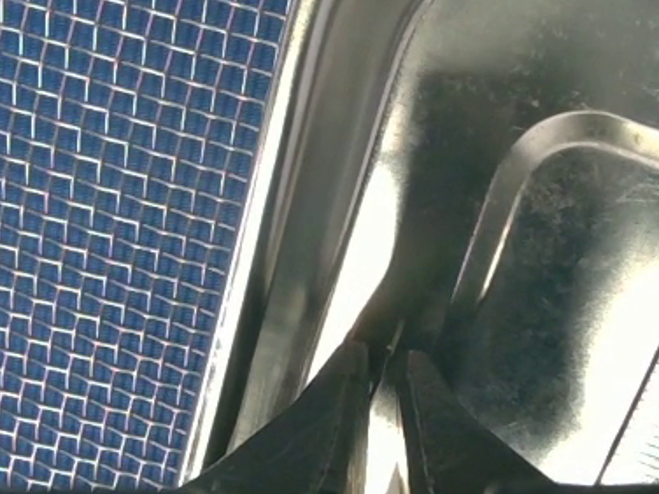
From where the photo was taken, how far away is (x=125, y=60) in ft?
0.493

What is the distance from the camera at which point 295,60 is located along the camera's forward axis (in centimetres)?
13.0

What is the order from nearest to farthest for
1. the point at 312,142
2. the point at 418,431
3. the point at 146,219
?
1. the point at 418,431
2. the point at 312,142
3. the point at 146,219

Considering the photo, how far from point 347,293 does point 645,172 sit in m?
0.058

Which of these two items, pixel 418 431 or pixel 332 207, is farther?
pixel 332 207

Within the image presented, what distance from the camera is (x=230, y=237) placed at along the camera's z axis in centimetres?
15.6

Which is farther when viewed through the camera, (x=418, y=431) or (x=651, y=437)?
(x=651, y=437)

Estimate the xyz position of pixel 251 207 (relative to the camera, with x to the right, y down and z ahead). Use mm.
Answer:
(-14, -7, 142)

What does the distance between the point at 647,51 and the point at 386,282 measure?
0.200ft

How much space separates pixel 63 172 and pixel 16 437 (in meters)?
0.064

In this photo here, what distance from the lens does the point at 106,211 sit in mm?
159

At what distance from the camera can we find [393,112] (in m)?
0.134

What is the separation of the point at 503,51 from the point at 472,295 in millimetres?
44

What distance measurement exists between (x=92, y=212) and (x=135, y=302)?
2.1 cm

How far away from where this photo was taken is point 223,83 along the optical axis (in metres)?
0.148

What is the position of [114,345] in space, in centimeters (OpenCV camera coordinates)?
(-4.6, 2.1, 16.6)

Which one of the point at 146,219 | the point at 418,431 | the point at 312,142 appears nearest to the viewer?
the point at 418,431

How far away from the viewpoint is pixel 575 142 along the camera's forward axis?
12.8cm

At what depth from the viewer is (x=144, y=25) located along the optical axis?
149mm

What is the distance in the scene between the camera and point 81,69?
15.5 centimetres

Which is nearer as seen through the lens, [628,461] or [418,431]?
[418,431]

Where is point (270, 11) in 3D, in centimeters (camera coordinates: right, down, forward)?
(-1.0, -4.3, 14.1)
